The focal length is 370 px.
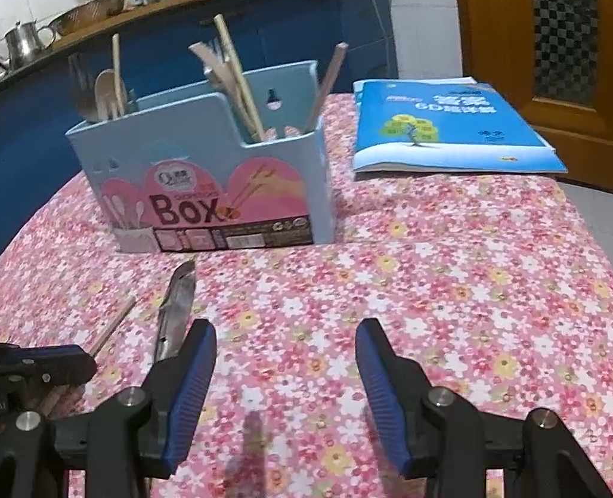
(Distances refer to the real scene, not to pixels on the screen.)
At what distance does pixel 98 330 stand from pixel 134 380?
0.190 ft

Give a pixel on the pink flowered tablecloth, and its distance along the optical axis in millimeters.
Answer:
(461, 297), 189 millimeters

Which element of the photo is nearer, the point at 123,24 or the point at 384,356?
the point at 384,356

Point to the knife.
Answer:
[179,297]

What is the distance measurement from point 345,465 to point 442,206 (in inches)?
7.73

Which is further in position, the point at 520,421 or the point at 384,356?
the point at 384,356

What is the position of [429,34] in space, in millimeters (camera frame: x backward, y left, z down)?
(-1238, -509, -854)

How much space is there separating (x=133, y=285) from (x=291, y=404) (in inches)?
5.98

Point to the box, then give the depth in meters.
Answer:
(211, 173), 0.222 meters

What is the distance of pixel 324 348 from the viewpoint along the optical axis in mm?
181

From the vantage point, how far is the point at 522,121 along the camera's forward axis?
1.126 ft

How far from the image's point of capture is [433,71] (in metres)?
1.33

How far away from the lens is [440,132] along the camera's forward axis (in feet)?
1.09

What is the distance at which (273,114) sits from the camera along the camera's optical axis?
0.26 metres

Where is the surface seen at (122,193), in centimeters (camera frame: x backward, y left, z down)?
(-24.5, 13.6, -4.1)

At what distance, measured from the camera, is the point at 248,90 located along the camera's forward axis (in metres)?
0.24

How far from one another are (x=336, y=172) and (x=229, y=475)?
25.8cm

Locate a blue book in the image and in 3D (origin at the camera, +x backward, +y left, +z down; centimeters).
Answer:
(450, 124), at (-34.8, -15.3, -12.8)

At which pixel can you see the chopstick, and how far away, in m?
[116,325], 0.215 m

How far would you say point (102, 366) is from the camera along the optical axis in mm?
191

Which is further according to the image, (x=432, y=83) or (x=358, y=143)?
(x=432, y=83)

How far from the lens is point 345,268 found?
0.22 m
